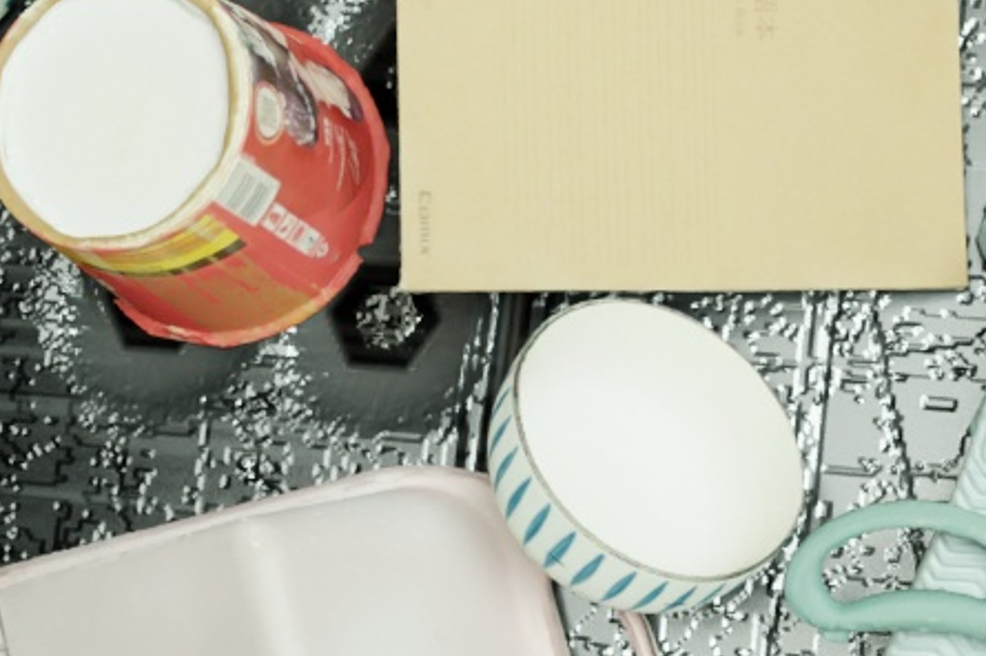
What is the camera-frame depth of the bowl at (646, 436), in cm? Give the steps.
Opposite edges: (487, 460), (803, 460)
Actual size across the view: about 11.5 cm
Apparent size = 803 - 487 = 316 px
Focal length: about 2030 px
Depth = focal length * actual size / apparent size = 2030 * 11.5 / 316 = 73.9 cm
